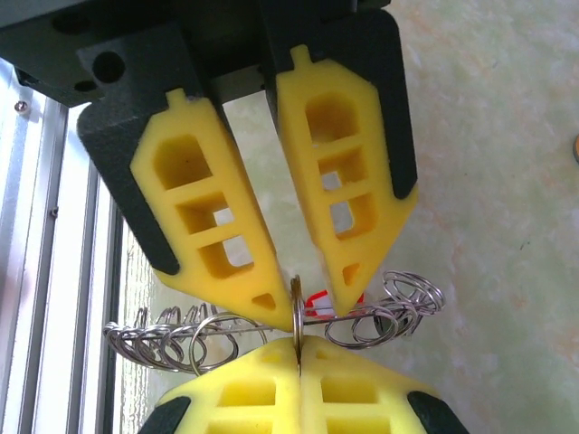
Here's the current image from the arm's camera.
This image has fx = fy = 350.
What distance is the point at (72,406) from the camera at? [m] approx. 0.237 metres
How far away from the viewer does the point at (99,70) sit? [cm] approx. 6.9 centimetres
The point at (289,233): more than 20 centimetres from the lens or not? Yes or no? yes
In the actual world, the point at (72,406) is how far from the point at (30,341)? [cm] approx. 5.5 centimetres
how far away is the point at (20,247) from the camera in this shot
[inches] approx. 10.3 inches
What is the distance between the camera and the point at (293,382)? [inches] approx. 2.7 inches
